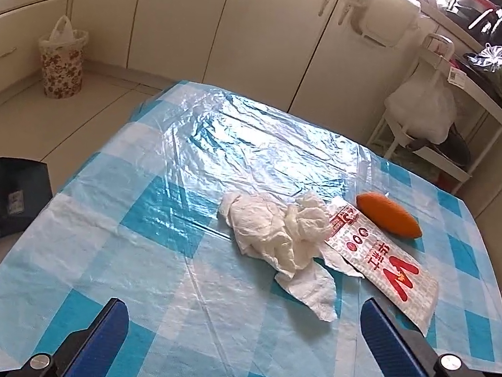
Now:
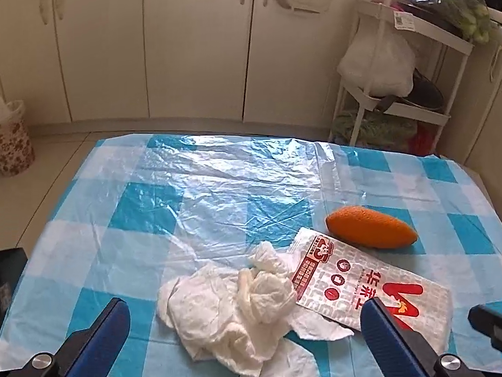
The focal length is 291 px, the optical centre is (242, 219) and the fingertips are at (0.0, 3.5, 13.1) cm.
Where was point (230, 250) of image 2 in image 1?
[282, 190]
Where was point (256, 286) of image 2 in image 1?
[304, 213]
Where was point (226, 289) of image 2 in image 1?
[278, 211]
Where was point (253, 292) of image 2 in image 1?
[300, 217]
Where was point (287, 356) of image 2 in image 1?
[315, 272]
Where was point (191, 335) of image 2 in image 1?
[246, 232]
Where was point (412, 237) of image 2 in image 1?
[418, 232]
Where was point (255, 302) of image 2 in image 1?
[302, 223]
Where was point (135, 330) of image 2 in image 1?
[196, 219]
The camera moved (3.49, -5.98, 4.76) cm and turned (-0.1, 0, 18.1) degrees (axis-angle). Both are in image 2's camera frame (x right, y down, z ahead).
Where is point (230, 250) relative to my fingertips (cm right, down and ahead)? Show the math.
Same point in image 1: (282, 190)
Lens distortion: small
Without the rotation = (282, 190) rotated by (0.1, 0, -18.1) degrees = (271, 179)
Shift in y = 179 - 250 = -71 px
Pixels from centre = 179 - 219 = -40 px
Depth = (focal length × move down - pixels from centre × move ahead) / shift = (291 × (-5.98) - (-40) × 4.76) / (-71) = (-1740.18 - (-190.4)) / (-71) = -1549.78 / (-71) = 21.8 cm
Right of the camera = (x - centre x) × depth / focal length = (230 - 242) × 21.8 / 291 = -0.9 cm
Down from the camera = (y - centre y) × depth / focal length = (250 - 219) × 21.8 / 291 = 2.3 cm
Offset = (right, down, depth) - fingertips = (-0.9, 2.3, 21.8) - (0.0, 3.5, 13.1) = (-0.9, -1.2, 8.7) cm
Is that point where the fingertips would close? no
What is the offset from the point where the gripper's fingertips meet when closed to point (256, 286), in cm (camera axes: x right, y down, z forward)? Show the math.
Same point in image 1: (304, 213)
Lens distortion: small
Without the rotation = (304, 213) rotated by (0.1, 0, -18.1) degrees = (299, 194)
Shift in y = 194 - 286 = -92 px
Pixels from centre = 194 - 219 = -25 px
Depth = (focal length × move down - pixels from centre × move ahead) / shift = (291 × (-5.98) - (-25) × 4.76) / (-92) = (-1740.18 - (-119)) / (-92) = -1621.18 / (-92) = 17.6 cm
Right of the camera = (x - centre x) × depth / focal length = (256 - 242) × 17.6 / 291 = 0.8 cm
Down from the camera = (y - centre y) × depth / focal length = (286 - 219) × 17.6 / 291 = 4.1 cm
Offset = (right, down, depth) - fingertips = (0.8, 4.1, 17.6) - (0.0, 3.5, 13.1) = (0.8, 0.6, 4.5) cm
Is that point where the fingertips would close? no
